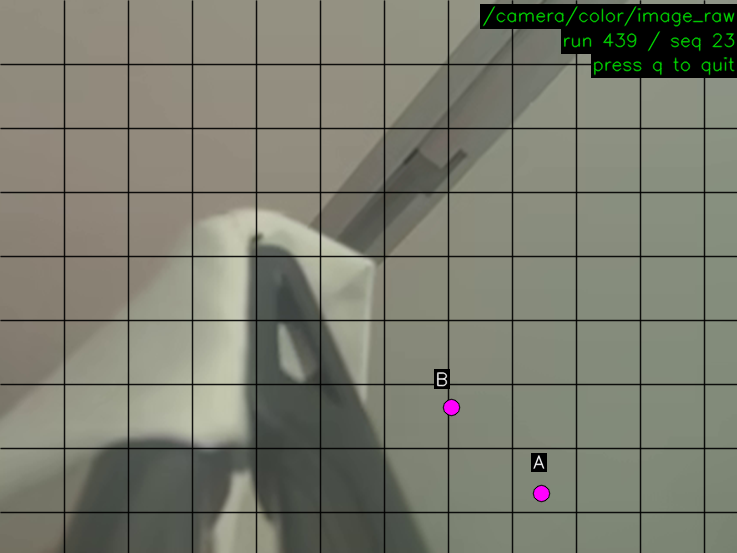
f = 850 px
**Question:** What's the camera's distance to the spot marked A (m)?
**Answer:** 0.880

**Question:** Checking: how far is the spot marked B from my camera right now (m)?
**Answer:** 0.700

